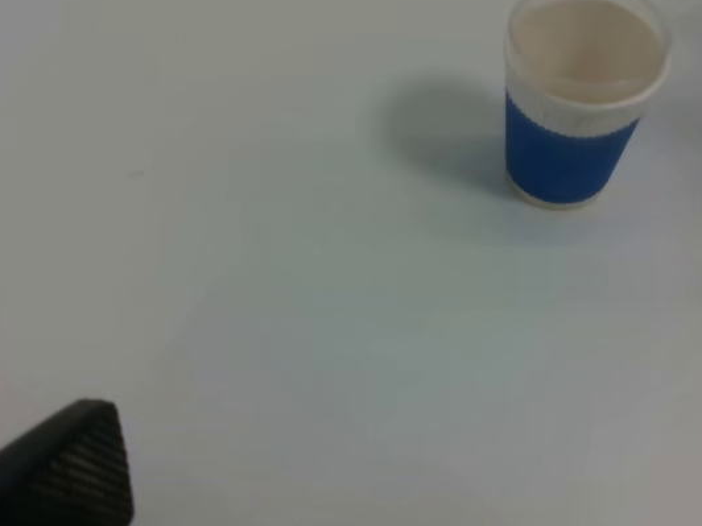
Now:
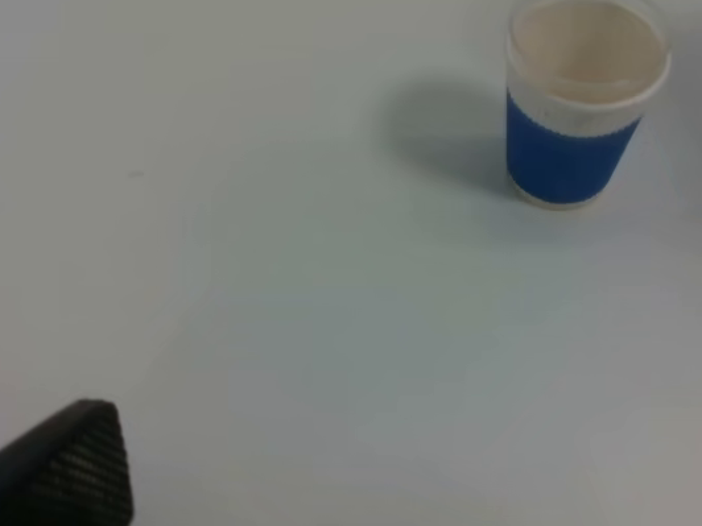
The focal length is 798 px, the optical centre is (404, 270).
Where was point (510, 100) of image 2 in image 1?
[509, 101]
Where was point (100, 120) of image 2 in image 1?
[101, 121]
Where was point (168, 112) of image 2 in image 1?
[168, 113]
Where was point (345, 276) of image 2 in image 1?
[344, 276]
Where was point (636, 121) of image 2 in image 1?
[635, 122]
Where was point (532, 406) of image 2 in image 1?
[531, 407]
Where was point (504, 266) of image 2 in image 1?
[504, 267]
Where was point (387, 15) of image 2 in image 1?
[387, 15]
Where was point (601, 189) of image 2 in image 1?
[600, 188]
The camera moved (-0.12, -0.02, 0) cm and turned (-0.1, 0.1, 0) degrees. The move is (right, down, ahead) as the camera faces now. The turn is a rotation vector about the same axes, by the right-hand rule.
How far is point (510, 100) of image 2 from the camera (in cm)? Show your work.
Same point in image 1: (509, 101)
Lens distortion: small
With the camera's turn undone = (509, 101) rotated by (0.1, -0.1, 0) degrees = (508, 100)
Shift in x = 508 - 510 = -2 px, too small to triangulate
Depth ≈ 36.4 cm
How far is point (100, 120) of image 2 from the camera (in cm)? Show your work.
Same point in image 1: (101, 121)
Lens distortion: small
With the camera's turn undone = (101, 121) rotated by (0.1, -0.1, 0) degrees = (99, 119)
Shift in x = 99 - 100 = -1 px, too small to triangulate
Depth ≈ 44.8 cm
